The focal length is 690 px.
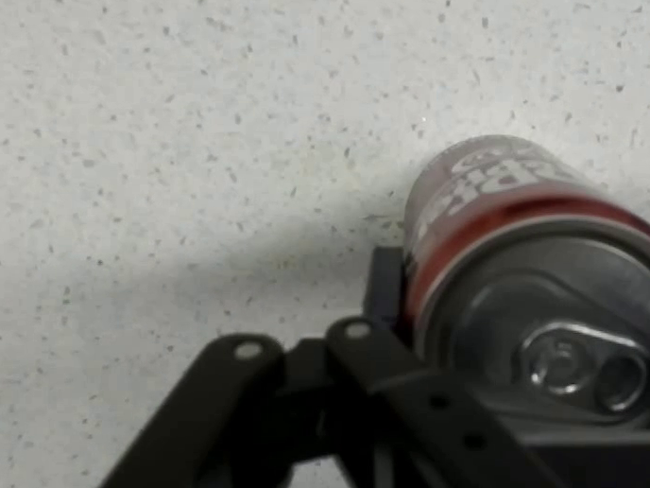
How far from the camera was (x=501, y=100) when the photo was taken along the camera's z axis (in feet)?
0.686

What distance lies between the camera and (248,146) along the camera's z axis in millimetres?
231

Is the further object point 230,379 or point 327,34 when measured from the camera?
point 327,34

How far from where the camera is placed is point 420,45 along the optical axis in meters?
0.210

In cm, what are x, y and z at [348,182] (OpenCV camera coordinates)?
(0.8, -2.1, 22.7)

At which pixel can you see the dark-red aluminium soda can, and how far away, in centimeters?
[559,283], 12.2 centimeters

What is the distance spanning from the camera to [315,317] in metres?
0.243

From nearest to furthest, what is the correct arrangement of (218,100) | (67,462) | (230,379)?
1. (230,379)
2. (218,100)
3. (67,462)

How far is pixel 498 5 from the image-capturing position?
201 mm

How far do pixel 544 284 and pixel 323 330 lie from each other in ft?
0.427

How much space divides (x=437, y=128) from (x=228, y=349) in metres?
0.122

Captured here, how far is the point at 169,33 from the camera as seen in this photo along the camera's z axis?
0.226m

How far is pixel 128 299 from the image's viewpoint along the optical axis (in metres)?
0.257

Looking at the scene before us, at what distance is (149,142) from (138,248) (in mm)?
38

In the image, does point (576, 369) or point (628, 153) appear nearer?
point (576, 369)

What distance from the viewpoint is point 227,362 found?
11.6 cm

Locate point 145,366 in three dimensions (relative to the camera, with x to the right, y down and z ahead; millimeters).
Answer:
(-65, 44, 264)
